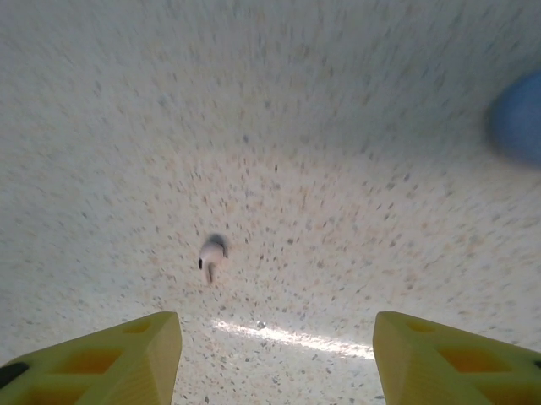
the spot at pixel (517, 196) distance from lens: 6.8 in.
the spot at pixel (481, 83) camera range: 7.0 in.
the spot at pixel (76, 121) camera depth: 10.7 in.
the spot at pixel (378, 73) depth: 7.6 in.
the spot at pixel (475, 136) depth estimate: 7.0 in.
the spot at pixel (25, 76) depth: 11.3 in.
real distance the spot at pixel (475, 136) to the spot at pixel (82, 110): 11.2 in.
